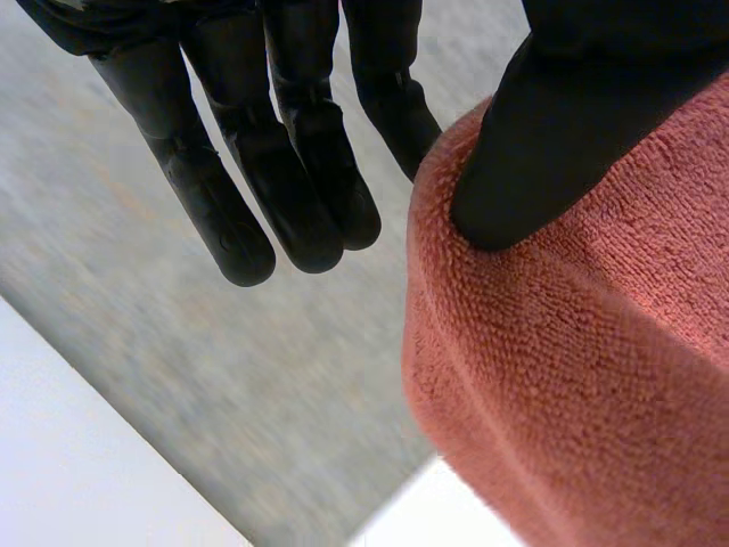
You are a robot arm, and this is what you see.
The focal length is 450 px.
Q1. Which lies at the greater depth: the surface at 91,506 or the surface at 114,298? Answer in JSON.
A1. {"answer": "surface at 114,298"}

Q2. What's the length of the vector from the surface at 115,345 to the surface at 169,523, in cm? Answer in JSON.
A2. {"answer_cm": 25.6}

Q3. Estimate the camera's range to the surface at 60,248. (in cm) Answer in JSON.
A3. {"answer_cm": 63.5}

Q4. Can you see whether the surface at 169,523 or the surface at 303,313 is farther from the camera? Answer in JSON.
A4. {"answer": "surface at 303,313"}

